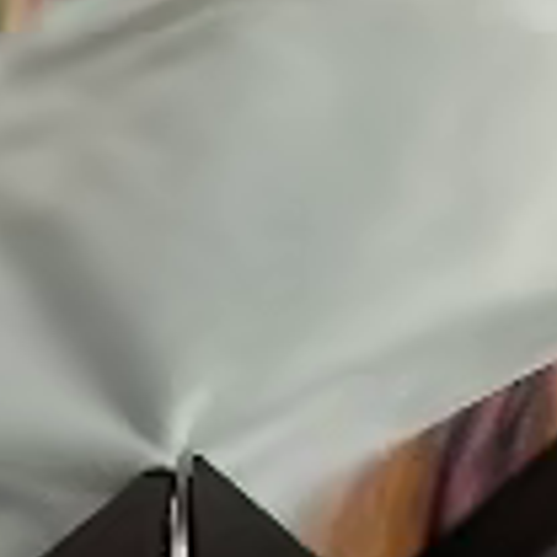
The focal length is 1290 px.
Camera-to-spot at 543,404 range? Use millimeters.
674
Checking: how far is the spot at 490,511 from the spot at 543,409? Use millimeters.
62
From this vantage point, how far off is the spot at 490,511? Use millimeters.
652
Please report the distance between the lens and the spot at 382,479. Use millimeters.
612
Tell me the distance between the spot at 420,463 and the spot at 538,495. Use millimeters.
83
Tell me the distance between the spot at 543,404 and the spot at 382,479. Use millimeters.
111
